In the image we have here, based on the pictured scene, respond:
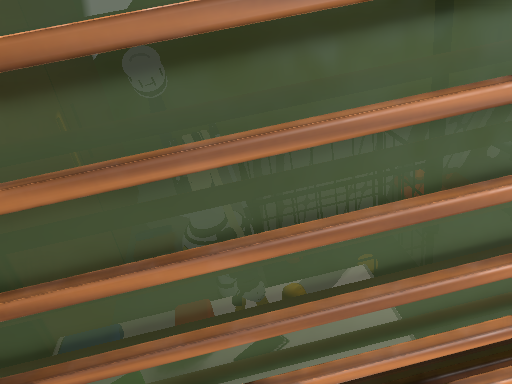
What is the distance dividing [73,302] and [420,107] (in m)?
0.260

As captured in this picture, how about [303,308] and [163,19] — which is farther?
[303,308]

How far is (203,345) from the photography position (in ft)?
1.006

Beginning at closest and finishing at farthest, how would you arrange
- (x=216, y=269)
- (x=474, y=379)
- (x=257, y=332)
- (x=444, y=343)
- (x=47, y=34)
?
1. (x=47, y=34)
2. (x=216, y=269)
3. (x=257, y=332)
4. (x=444, y=343)
5. (x=474, y=379)

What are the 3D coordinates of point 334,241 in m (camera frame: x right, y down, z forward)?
(0.056, 0.035, 0.282)

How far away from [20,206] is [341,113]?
0.200m

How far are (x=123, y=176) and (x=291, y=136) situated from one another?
0.337 ft

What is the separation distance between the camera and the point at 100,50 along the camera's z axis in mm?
203

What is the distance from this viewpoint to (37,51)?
0.198 meters

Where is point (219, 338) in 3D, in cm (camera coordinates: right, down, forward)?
(-2.8, 11.3, 30.7)

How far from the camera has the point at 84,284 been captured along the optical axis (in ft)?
0.873

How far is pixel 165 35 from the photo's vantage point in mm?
204

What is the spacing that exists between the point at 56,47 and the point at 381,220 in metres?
0.225

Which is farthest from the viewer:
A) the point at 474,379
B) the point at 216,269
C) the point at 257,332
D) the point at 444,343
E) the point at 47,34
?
the point at 474,379

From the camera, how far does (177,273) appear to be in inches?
10.71

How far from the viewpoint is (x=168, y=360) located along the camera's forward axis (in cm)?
30.8

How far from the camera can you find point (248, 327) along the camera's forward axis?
12.21 inches

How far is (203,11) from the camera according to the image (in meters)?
0.202

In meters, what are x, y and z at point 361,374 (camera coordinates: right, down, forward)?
(0.094, 0.163, 0.354)

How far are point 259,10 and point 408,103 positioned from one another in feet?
0.354

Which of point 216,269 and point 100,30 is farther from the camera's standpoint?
point 216,269

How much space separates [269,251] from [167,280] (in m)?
0.073

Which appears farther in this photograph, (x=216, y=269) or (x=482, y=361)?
(x=482, y=361)
